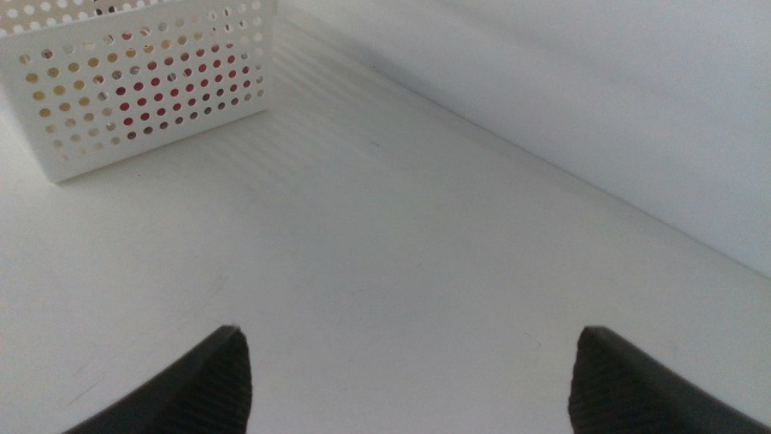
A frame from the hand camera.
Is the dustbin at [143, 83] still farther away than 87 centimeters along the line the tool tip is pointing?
No.
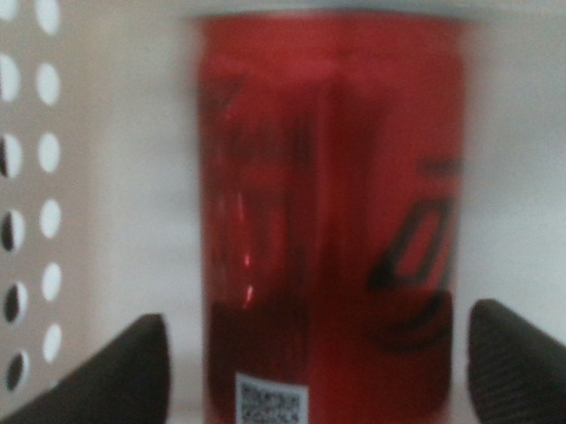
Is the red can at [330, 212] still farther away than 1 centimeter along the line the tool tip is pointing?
Yes.
